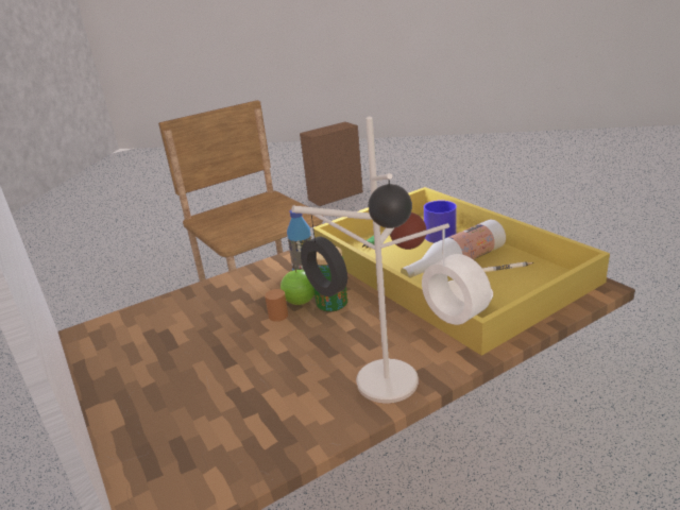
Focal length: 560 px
Prompt: Based on this photo, what's the distance between the ball @ <408, 230> and the cylinder @ <276, 305>?
Response: 0.40 m.

Prompt: Based on this photo, what's the distance between the surface at <434, 261> and the surface at <277, 271>?
Response: 0.41 m.

Prompt: Based on this photo, what's the distance between the surface at <409, 220> and the surface at <395, 282>?
Response: 0.30 m.

Prompt: Based on this photo, what's the distance between the surface at <488, 341> and the surface at <604, 257>?
Response: 0.36 m.

Prompt: What's the range from the camera to the cylinder @ <276, 305>?
Response: 1.23 m.

Prompt: How much distance separates the camera from the ball @ <408, 230>?
Response: 0.97 m.

